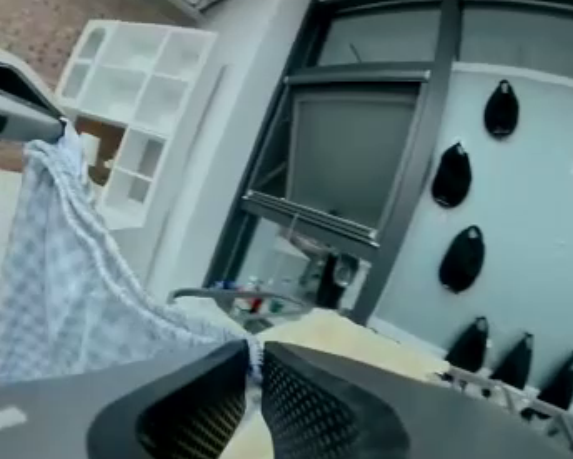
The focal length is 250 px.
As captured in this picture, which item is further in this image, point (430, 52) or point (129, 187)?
point (129, 187)

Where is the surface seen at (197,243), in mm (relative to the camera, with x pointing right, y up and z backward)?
(-509, -84, -1387)

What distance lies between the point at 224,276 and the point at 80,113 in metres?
1.462

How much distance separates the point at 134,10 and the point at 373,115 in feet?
6.629

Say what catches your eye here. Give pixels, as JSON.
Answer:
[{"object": "cloth", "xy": [62, 285]}]

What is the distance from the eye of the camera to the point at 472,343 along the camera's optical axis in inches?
30.70

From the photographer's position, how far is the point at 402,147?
3.742 ft

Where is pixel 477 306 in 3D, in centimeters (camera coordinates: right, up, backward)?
(71.7, -29.2, -82.9)

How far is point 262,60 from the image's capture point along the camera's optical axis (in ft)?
4.222

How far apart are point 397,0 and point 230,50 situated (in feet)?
3.590

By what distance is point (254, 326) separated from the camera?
1.322 meters

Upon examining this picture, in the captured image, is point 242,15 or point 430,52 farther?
point 242,15

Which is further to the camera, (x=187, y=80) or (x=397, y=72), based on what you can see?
(x=187, y=80)

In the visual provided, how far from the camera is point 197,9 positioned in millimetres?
1615

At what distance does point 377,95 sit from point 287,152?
25.48 inches

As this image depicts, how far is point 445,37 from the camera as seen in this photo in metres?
0.880

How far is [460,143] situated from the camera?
92.6 centimetres

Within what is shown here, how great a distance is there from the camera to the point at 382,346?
555mm
